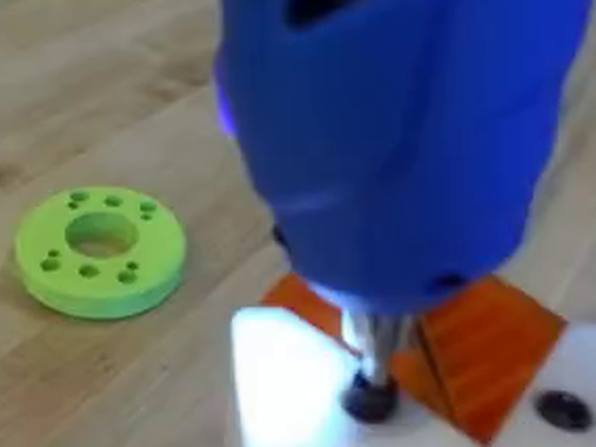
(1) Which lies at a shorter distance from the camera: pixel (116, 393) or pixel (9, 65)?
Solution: Looks like pixel (116, 393).
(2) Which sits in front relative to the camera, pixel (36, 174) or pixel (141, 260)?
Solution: Pixel (141, 260), I think.
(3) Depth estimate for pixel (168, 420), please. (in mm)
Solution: That's 332 mm.
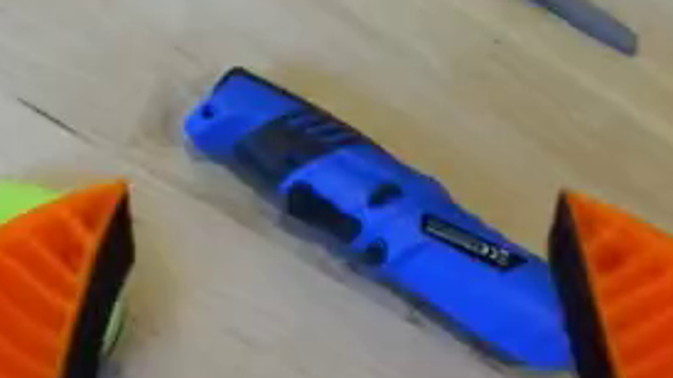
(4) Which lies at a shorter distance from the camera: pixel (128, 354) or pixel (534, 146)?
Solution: Looks like pixel (128, 354).
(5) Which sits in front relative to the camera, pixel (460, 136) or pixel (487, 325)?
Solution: Pixel (487, 325), I think.
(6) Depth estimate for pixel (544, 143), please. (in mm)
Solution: That's 486 mm.
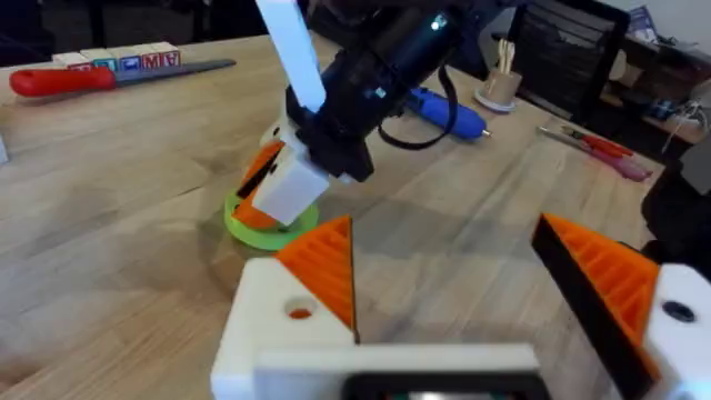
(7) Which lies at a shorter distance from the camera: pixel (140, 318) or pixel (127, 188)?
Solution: Looks like pixel (140, 318).
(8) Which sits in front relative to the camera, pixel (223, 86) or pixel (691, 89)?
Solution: Pixel (223, 86), I think.
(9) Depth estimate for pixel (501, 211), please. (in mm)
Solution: That's 514 mm.
